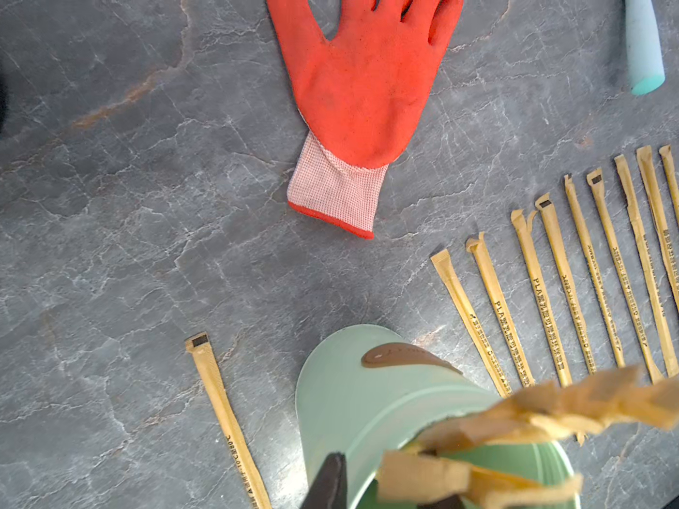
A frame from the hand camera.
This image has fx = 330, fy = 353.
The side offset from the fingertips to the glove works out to 0.01 metres to the left.
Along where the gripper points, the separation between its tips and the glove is 0.22 metres.
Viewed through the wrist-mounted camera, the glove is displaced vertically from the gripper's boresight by 0.11 metres up.
